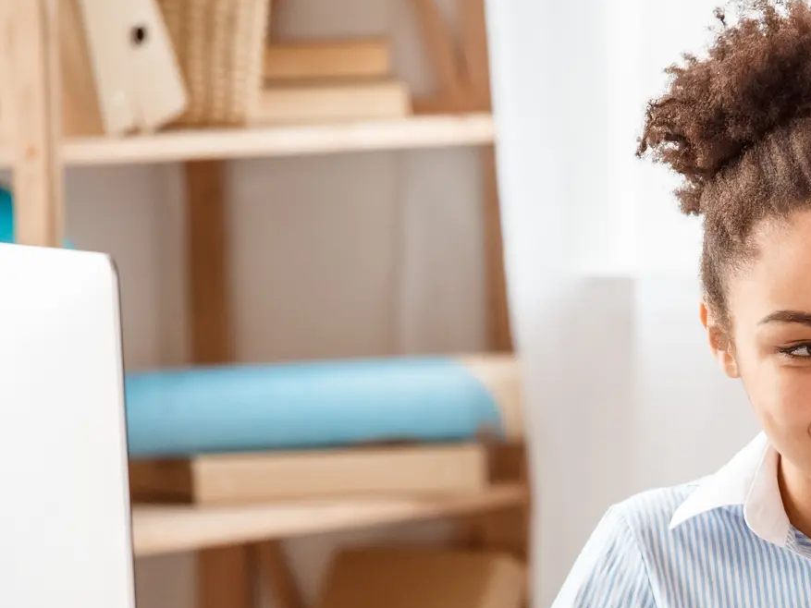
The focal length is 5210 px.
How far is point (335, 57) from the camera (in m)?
6.160
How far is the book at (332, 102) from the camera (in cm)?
608.5
